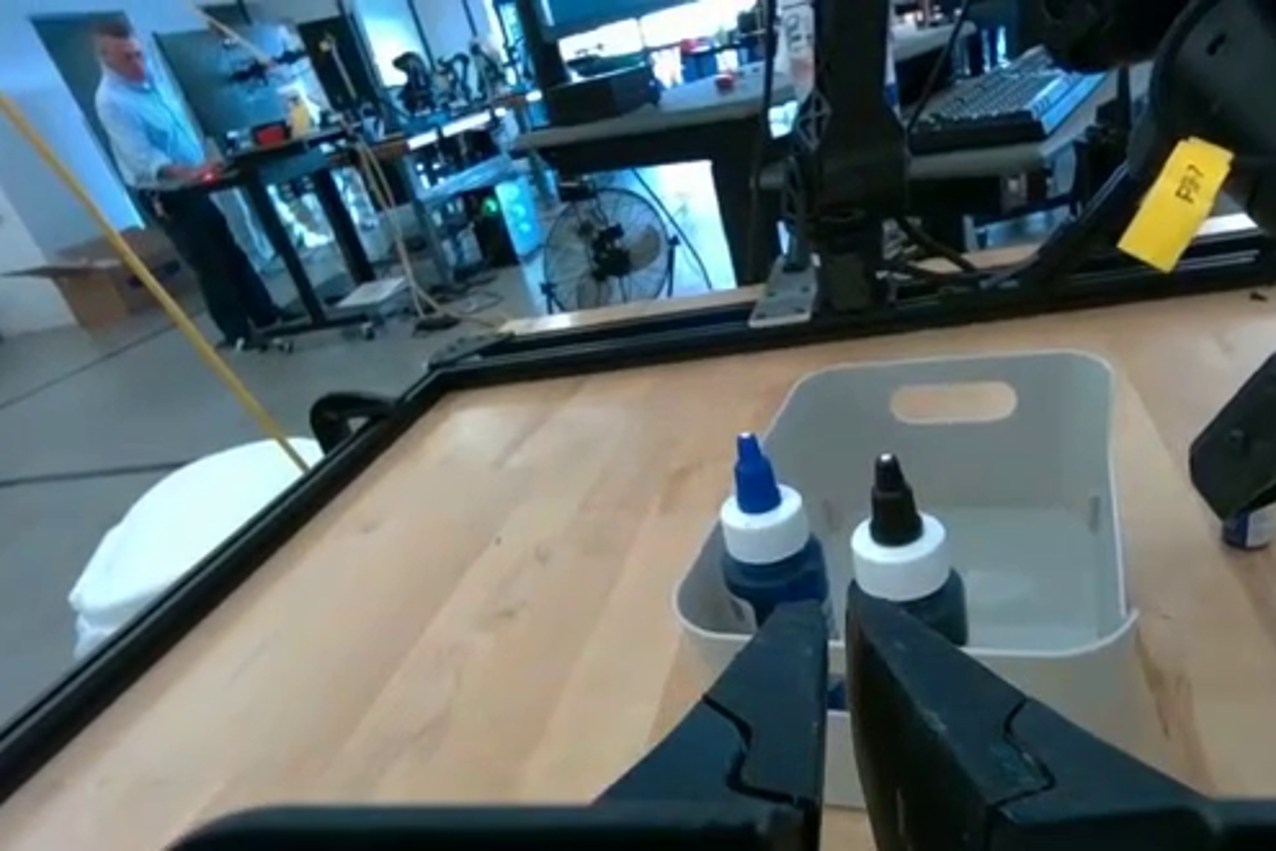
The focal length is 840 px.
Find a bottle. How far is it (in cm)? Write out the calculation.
Location: (774, 566)
Edges: (724, 538), (806, 517)
Apparent span = sqrt((806 - 724)^2 + (538 - 517)^2) = 85 px
True span ≈ 2.8 cm
Distance from the camera = focal length * true span / apparent span = 840 * 2.8 / 85 = 27.7 cm
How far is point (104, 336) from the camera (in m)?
5.22
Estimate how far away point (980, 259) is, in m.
0.74
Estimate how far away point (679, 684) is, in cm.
35.8
